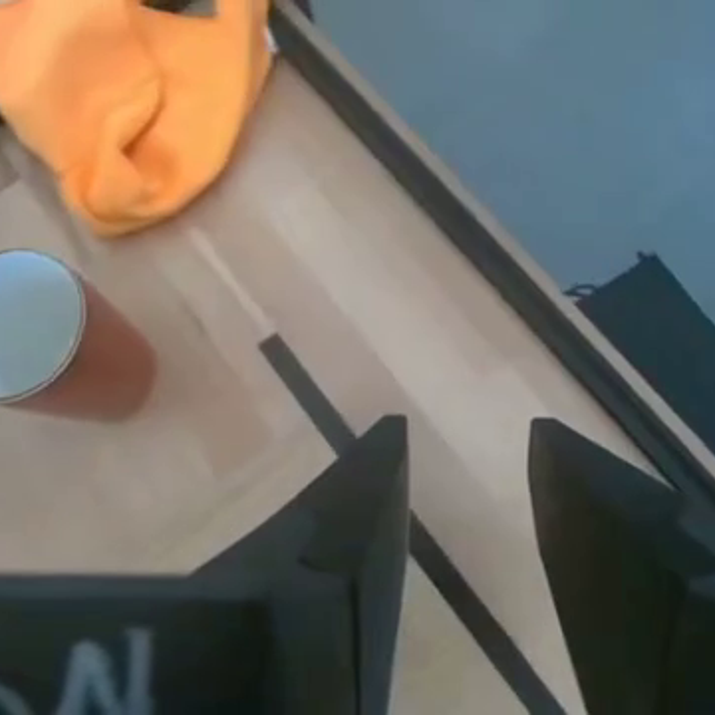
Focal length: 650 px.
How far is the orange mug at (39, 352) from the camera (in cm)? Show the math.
Physical size: about 8.7 cm
Edges: (29, 407), (57, 259)
Apparent size = sqrt((57 - 29)^2 + (407 - 259)^2) = 151 px
Depth = focal length * physical size / apparent size = 650 * 8.7 / 151 = 37.5 cm
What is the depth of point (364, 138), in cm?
52.3
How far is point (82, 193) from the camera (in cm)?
49.9
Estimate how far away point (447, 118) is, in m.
1.588
